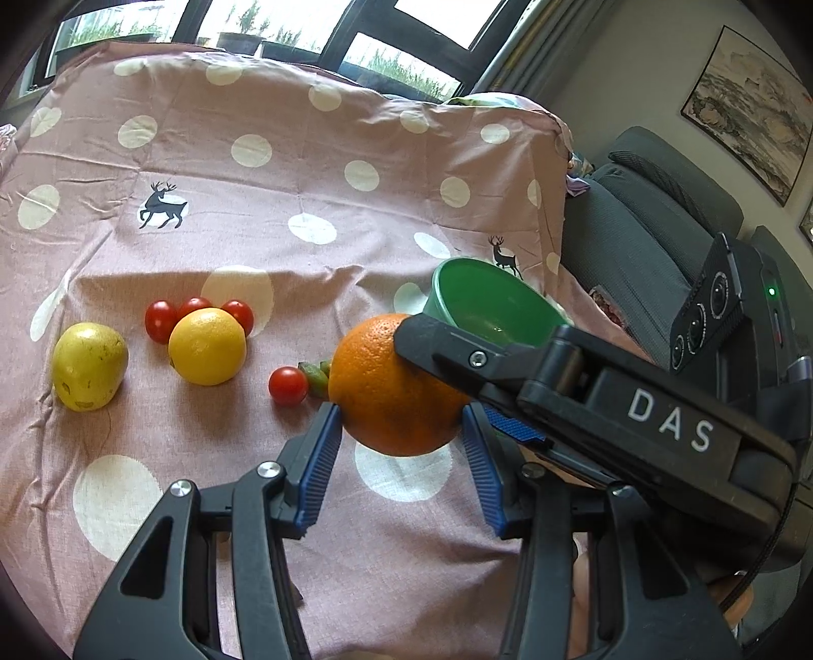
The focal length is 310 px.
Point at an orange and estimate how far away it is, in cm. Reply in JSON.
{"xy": [399, 411], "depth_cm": 10.7}
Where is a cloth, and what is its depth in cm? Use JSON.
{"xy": [317, 200], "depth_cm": 40.8}
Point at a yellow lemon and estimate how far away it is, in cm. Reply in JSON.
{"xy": [207, 342], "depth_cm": 15.9}
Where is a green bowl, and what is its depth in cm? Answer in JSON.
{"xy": [475, 296], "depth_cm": 34.5}
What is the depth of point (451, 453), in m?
0.19
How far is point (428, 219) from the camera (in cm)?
52.5
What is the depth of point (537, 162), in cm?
56.4
